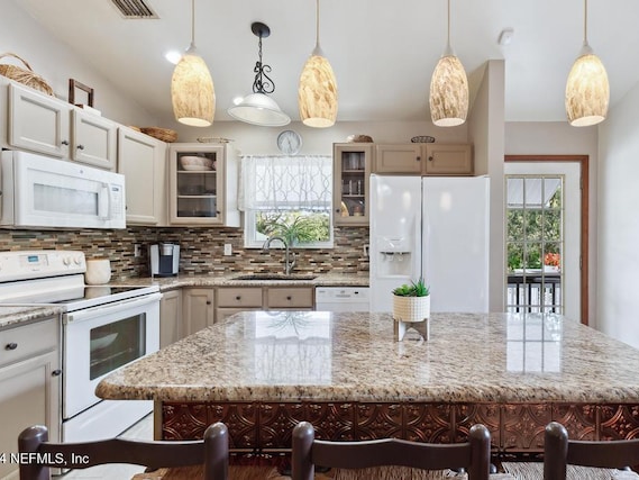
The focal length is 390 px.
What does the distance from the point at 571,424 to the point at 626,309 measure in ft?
9.63

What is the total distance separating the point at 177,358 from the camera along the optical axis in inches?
45.9

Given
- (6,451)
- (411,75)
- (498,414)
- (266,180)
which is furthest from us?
(266,180)

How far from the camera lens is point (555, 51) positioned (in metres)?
2.85

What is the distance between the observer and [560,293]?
12.4ft

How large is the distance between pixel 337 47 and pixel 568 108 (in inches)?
79.1

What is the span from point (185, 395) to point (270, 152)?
3.22 metres

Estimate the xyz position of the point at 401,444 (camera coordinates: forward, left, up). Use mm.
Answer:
(633, -135, -336)

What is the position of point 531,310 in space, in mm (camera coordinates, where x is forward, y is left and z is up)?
(3813, -2108, -703)

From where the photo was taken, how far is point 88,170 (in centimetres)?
254

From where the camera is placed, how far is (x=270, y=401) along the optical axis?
970 mm

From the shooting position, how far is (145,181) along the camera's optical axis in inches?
127

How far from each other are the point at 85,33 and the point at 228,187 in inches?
60.4

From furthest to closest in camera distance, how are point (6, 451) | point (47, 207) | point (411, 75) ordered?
point (411, 75) > point (47, 207) > point (6, 451)

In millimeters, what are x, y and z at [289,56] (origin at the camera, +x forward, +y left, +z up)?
(3027, 238, 1436)

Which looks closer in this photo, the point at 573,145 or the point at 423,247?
the point at 423,247

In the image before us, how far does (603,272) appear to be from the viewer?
11.8 ft

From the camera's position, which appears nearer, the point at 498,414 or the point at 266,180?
the point at 498,414

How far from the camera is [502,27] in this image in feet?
8.76

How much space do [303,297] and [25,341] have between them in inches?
75.0

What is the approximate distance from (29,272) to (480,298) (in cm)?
301

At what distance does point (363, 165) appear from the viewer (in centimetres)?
356

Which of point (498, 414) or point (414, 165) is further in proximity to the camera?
point (414, 165)
